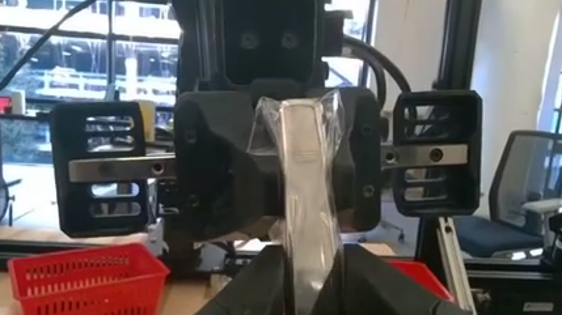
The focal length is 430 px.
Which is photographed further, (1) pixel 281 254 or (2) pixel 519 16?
(2) pixel 519 16

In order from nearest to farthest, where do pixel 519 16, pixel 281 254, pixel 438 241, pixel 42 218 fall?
pixel 281 254 < pixel 438 241 < pixel 42 218 < pixel 519 16

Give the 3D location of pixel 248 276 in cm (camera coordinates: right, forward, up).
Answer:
(-0.6, 7.9, -2.3)

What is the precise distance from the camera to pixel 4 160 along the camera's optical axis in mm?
3930

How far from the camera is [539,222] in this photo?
2.409 metres

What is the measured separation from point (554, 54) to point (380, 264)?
4278mm

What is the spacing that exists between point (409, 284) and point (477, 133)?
136 mm

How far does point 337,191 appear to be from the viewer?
110 millimetres

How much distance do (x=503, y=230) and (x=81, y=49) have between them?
157.86 inches

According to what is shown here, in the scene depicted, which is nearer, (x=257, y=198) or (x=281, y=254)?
(x=281, y=254)

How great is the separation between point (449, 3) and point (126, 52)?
417.9cm

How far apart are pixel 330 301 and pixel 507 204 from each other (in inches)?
116.05

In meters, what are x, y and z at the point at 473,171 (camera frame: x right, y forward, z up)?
(0.088, 0.194, -0.007)

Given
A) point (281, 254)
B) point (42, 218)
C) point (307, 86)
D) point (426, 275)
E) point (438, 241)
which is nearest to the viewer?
point (281, 254)

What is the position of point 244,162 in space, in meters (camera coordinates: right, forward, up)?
(-0.011, 0.128, -0.002)

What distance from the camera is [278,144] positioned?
4.50 inches

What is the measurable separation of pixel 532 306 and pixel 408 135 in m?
0.571

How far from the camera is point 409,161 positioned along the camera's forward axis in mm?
192

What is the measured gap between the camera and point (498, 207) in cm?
266.8

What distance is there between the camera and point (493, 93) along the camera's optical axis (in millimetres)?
3864

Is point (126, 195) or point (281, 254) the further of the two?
point (126, 195)

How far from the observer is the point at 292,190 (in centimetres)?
10.5

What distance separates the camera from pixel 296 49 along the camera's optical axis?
202 mm
